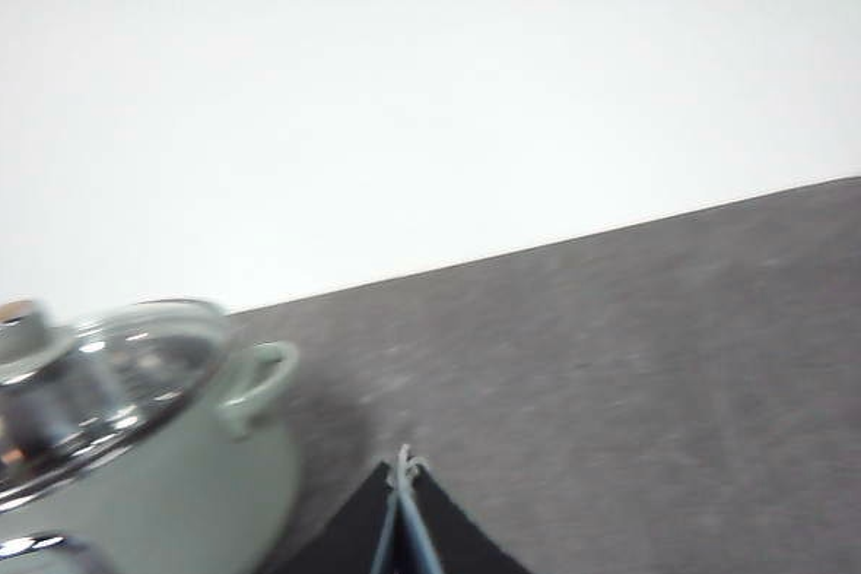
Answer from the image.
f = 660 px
Prompt: Compute the distance along the gripper's forward axis from the finger tips to the pot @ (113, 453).
Response: 16.8cm.

Prompt: Compute the distance along the gripper's forward axis from the finger tips to the lid.
Response: 24.1cm.

Prompt: lateral offset of the lid from the end effector's fingertips.
Response: Left by 20.9cm.

